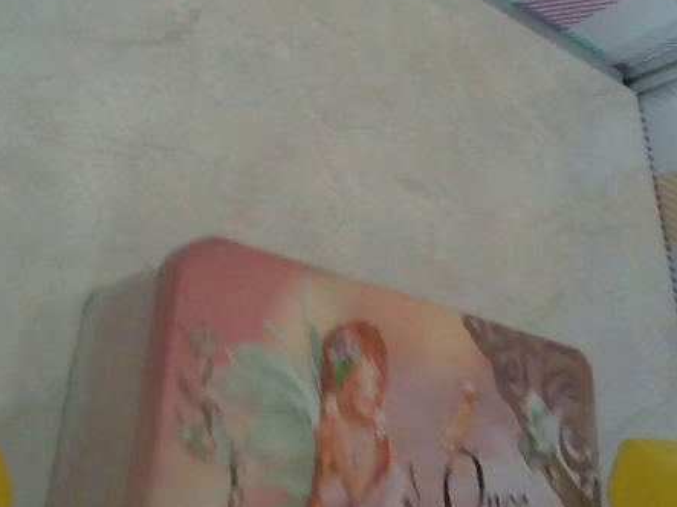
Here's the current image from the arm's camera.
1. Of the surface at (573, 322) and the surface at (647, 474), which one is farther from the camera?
the surface at (573, 322)
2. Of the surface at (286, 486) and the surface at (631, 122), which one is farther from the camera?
the surface at (631, 122)
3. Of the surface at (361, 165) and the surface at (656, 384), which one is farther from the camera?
the surface at (656, 384)
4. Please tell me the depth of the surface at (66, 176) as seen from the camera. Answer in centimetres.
23.9 cm
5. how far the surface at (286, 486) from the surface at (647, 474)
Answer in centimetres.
11.8 cm
